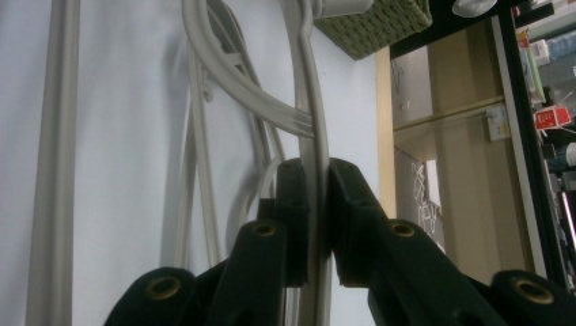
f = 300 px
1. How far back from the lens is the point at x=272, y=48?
0.35 metres
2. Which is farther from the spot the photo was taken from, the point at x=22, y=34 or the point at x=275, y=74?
The point at x=275, y=74
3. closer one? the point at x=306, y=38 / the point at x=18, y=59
The point at x=306, y=38
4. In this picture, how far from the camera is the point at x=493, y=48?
1.54 metres
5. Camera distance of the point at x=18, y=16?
0.19 metres
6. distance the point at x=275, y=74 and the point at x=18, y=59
0.22 metres
